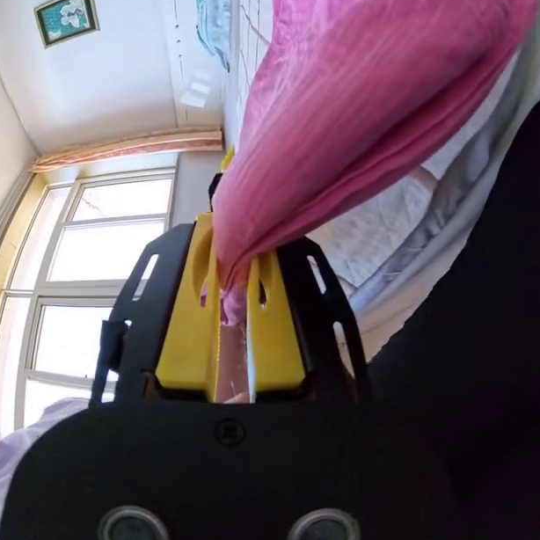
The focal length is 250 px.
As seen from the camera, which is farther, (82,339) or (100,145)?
(100,145)

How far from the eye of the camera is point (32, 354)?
1.245 metres

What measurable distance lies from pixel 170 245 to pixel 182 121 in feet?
8.277

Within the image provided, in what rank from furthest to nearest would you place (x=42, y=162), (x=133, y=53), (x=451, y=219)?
(x=42, y=162) → (x=133, y=53) → (x=451, y=219)

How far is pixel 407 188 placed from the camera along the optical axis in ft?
0.507

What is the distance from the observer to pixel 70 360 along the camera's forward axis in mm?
1342

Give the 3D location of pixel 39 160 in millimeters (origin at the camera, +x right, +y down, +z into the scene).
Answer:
(-2506, -1169, 1751)

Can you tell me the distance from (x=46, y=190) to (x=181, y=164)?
179.4 cm

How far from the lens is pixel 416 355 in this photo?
184 millimetres

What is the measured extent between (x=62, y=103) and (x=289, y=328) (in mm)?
2878

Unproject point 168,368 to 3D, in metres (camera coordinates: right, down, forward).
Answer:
(-0.027, 0.027, 0.061)

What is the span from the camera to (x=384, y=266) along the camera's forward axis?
0.231 meters

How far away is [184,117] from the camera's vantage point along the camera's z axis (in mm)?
1978

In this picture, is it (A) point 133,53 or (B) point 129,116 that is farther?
(B) point 129,116

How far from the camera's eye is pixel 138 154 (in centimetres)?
192.1

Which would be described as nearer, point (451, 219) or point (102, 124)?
point (451, 219)

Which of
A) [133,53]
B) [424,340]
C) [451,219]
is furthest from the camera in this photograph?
[133,53]

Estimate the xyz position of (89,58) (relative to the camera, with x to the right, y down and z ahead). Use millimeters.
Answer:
(-1483, -1791, 1216)

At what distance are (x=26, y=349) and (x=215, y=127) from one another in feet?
8.264

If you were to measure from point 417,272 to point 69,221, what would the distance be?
2666 mm

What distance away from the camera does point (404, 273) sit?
0.771 feet

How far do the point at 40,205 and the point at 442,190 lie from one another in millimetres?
3243

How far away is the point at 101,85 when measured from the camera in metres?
1.473
